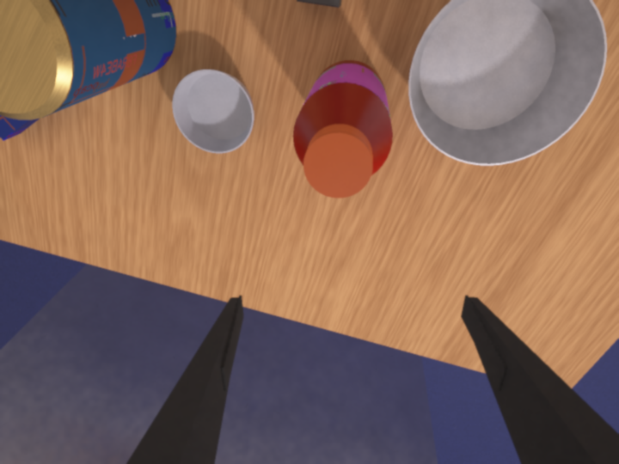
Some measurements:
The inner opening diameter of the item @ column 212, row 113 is 2 inches.
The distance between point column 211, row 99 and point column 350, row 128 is 6 inches.
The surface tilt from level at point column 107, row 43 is 90°.
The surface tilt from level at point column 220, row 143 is 74°.
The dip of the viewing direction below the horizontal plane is 59°.
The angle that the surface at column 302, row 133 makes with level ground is 63°.
